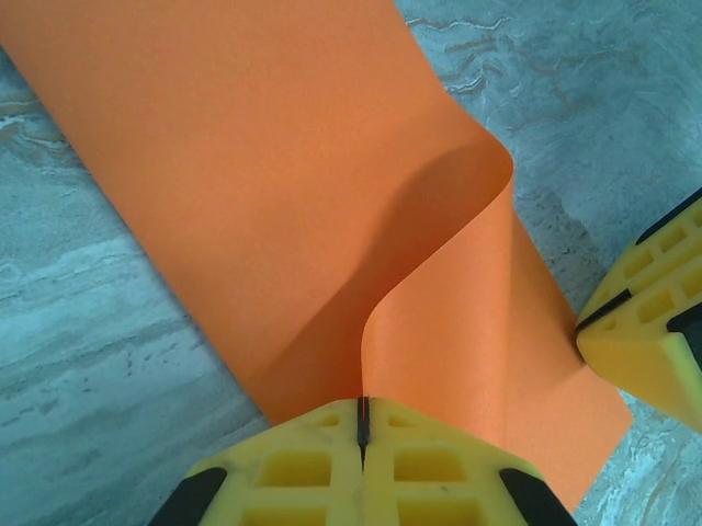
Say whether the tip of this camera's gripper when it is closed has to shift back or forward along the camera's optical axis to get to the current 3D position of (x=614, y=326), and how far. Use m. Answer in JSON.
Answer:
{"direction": "forward", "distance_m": 0.028}

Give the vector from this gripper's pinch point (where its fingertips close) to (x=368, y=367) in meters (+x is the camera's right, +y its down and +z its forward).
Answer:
(0.001, -0.011, 0.008)

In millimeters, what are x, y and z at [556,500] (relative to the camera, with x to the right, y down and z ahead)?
(26, 30, 55)

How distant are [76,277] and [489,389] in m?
0.095

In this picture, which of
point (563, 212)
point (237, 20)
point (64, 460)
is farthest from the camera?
point (563, 212)

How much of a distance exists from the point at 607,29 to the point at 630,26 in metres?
0.016

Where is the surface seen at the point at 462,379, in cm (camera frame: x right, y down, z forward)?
(2.5, 2.8, 10.3)

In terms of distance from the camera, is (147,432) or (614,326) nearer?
(147,432)

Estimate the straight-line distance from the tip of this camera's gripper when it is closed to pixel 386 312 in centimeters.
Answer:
2.6

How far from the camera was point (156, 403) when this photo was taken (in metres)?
0.087

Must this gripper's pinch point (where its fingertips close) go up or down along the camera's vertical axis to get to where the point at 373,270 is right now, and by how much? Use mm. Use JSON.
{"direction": "up", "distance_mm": 33}

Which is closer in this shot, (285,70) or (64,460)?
(64,460)

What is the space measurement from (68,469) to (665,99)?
23.4 cm

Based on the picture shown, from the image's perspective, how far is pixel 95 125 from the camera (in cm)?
8.6

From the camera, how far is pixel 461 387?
10.3 centimetres

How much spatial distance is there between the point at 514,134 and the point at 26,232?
0.435ft

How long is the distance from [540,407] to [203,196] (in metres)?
0.111

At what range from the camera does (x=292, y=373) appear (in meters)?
0.098

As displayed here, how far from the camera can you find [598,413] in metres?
0.139

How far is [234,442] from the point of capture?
0.304 ft

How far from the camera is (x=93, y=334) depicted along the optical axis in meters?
0.084

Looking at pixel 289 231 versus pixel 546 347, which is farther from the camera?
pixel 546 347

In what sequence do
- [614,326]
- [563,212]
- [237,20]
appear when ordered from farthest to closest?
[563,212]
[614,326]
[237,20]

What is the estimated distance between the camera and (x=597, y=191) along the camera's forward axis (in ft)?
0.501

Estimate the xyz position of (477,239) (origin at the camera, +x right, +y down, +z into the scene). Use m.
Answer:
(0.030, -0.006, 0.108)

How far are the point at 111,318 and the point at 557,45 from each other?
16.5 cm

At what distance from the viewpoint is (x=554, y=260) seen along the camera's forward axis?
0.140 meters
